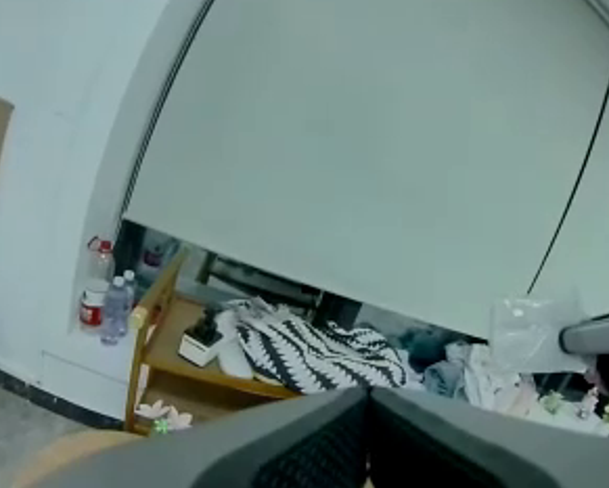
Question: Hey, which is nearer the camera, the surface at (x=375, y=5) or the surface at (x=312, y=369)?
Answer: surface at (x=312, y=369)

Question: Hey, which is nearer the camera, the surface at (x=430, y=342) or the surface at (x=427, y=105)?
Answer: surface at (x=427, y=105)

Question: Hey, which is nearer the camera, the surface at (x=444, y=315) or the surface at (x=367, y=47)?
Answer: surface at (x=367, y=47)

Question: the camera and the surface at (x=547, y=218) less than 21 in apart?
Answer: no

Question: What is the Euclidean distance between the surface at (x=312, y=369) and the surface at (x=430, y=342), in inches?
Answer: 46.2

